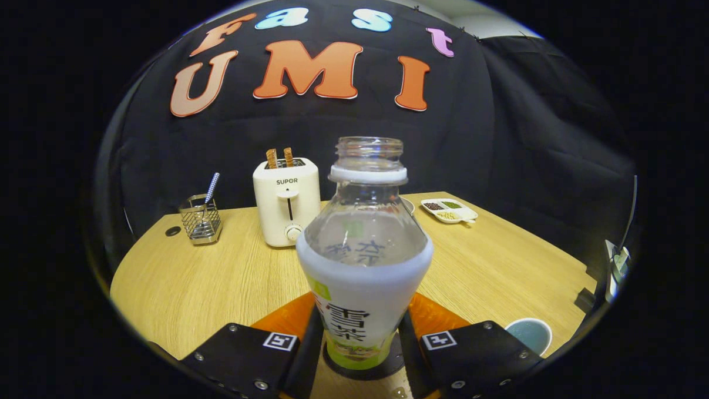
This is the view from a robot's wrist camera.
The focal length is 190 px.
Quick one: depth of the surface at (363,349)? Tell me briefly.
The camera is 91 millimetres from the surface at (363,349).
At what distance from the camera does the wooden table located at (216,283) appear? Tell me briefly.
Close to 208 millimetres.
Can you estimate how far the cream toaster located at (286,203) is from the small divided dish located at (449,210)? Tell me briefly.
~479 millimetres
Estimate depth: the bottle located at (363,272). Tell me briefly.
Looks like 63 millimetres.
what is distance of the surface at (354,70) to the camera
Tell me briefly.
About 542 millimetres from the camera.
Next, the distance between the wooden table located at (216,283) and the bottle located at (363,272). Tell me briefly.
282 millimetres or so.
Can you tell how far the small divided dish located at (449,210) is from the camera? Tell me briefly.
549 millimetres.
